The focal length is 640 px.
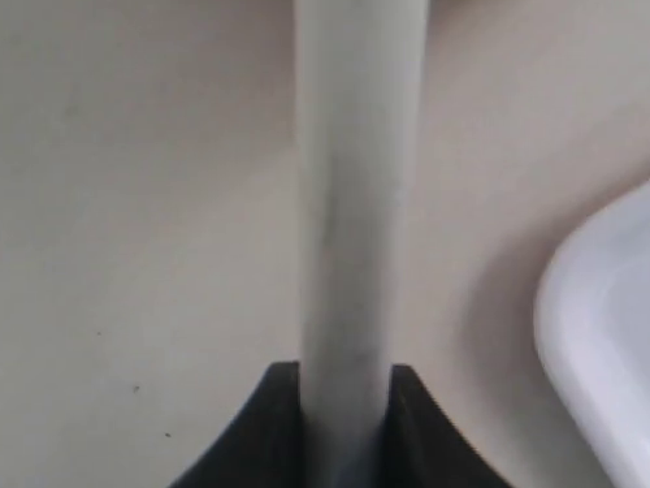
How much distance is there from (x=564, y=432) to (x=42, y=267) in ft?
0.507

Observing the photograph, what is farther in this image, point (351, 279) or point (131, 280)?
point (131, 280)

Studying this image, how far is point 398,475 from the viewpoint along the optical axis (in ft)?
0.293

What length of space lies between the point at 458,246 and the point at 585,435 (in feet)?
0.194

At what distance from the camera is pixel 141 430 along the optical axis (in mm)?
192

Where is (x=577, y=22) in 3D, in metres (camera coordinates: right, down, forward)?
(0.063, -0.055, 0.159)

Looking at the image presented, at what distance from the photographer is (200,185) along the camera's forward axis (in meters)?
0.180

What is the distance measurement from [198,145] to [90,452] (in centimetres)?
9.8

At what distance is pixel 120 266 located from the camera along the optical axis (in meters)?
0.187

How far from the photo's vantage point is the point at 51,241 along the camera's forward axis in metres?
0.189

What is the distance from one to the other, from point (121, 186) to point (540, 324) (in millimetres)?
121

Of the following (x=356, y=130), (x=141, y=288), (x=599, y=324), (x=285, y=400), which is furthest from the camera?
(x=141, y=288)

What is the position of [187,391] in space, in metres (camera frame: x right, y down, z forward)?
(-0.040, 0.043, 0.188)

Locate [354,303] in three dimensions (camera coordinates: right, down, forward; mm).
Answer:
(4, 7, 80)

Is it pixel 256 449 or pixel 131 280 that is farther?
pixel 131 280

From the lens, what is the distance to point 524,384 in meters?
0.172

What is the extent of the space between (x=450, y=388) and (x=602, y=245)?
0.055 meters

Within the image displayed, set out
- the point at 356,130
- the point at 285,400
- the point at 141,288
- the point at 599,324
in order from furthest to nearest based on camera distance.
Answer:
the point at 141,288 > the point at 599,324 > the point at 285,400 > the point at 356,130

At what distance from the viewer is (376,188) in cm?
7.3

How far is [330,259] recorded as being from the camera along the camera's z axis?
0.253ft

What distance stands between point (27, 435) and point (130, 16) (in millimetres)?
127

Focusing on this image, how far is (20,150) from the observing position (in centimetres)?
18.8

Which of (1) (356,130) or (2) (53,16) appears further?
(2) (53,16)
